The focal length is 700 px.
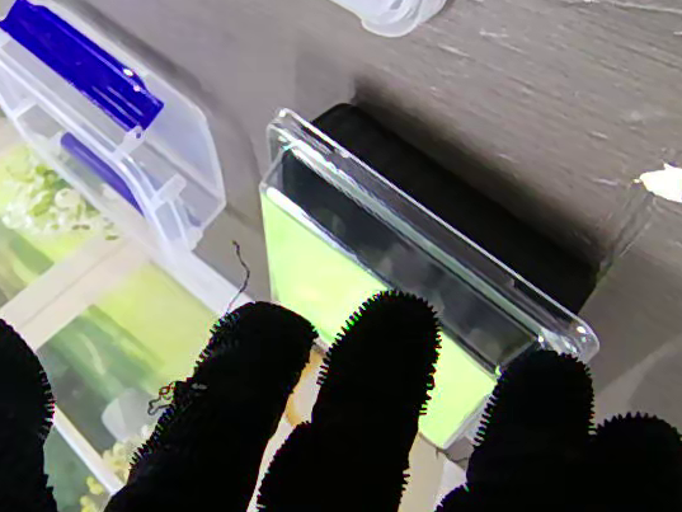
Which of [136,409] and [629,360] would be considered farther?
[136,409]

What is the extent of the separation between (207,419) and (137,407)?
0.507m

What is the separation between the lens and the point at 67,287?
0.688 metres

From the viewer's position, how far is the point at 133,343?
0.636 meters

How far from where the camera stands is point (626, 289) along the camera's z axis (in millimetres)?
276

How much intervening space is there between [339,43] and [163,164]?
0.605ft

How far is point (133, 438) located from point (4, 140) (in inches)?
20.15

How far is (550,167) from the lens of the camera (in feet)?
0.834

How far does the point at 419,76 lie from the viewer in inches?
10.41

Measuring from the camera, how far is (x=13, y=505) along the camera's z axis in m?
0.077

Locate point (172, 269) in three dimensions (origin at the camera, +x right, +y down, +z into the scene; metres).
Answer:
(-0.174, 0.014, 0.693)

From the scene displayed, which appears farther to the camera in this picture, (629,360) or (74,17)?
(74,17)

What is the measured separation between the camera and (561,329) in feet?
0.825

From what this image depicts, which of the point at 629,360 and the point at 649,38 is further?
the point at 629,360

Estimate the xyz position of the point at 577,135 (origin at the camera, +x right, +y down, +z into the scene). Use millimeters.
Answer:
(72, -38, 235)

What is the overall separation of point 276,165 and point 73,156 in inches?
13.03

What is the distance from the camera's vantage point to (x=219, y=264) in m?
0.647

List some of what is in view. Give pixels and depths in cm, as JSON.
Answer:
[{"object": "small white scrap", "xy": [662, 182], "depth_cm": 22.6}]
